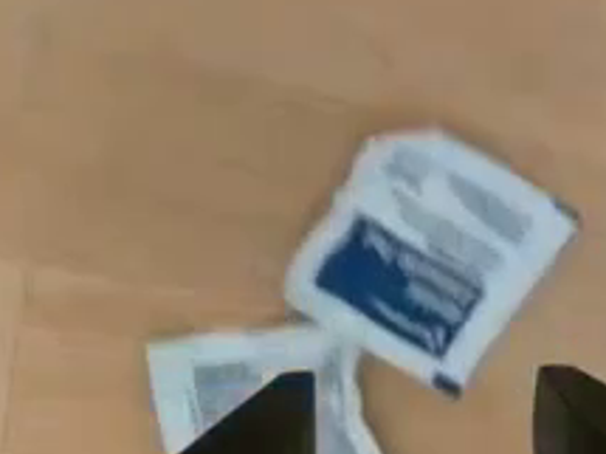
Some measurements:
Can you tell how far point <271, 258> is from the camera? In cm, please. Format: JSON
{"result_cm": 19.6}
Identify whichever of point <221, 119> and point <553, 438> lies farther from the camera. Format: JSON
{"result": "point <221, 119>"}
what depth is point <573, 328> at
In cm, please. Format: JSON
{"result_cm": 20.3}
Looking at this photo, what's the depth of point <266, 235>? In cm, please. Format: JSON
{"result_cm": 19.4}
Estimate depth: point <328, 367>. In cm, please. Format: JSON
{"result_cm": 20.3}
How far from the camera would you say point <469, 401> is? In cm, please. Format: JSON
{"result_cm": 20.7}
